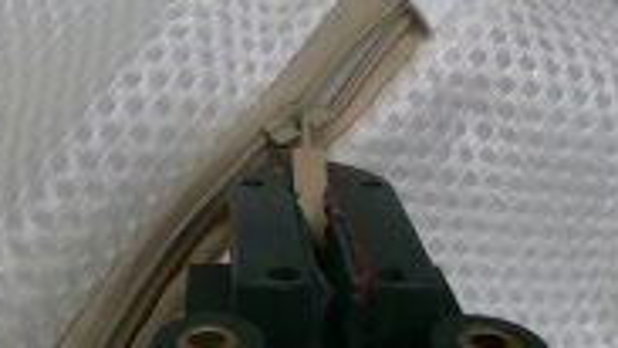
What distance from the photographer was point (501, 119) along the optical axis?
0.119 m

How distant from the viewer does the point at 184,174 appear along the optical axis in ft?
0.337

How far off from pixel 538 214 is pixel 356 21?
4.7cm

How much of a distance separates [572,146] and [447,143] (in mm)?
30

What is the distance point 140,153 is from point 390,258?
0.041 metres

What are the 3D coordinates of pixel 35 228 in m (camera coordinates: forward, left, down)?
(0.095, 0.037, 0.007)

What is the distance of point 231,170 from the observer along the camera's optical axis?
0.339 feet

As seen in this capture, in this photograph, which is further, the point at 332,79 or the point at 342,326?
the point at 332,79

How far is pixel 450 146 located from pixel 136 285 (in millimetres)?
51

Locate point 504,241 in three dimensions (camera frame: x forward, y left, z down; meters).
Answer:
(0.119, -0.031, 0.011)

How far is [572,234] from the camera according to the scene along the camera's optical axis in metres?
0.124

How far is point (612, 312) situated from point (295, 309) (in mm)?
74

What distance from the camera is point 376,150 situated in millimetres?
108

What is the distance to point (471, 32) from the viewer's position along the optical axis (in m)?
0.135

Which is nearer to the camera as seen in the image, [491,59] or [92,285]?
[92,285]

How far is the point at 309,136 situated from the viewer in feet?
0.351

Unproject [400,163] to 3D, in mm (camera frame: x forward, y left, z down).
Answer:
(112, -13, -1)

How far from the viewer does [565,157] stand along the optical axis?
0.127 m

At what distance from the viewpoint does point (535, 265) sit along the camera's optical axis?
121 millimetres

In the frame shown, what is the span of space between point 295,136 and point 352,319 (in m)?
0.037
